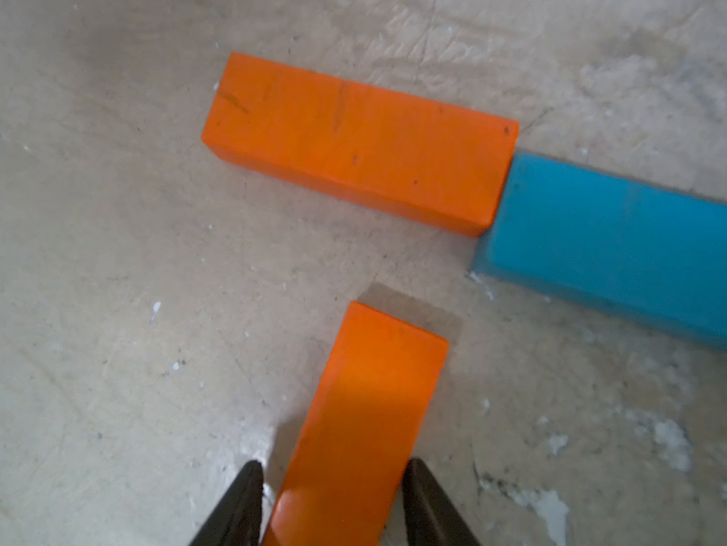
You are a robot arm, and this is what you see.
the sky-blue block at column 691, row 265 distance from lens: 3 inches.
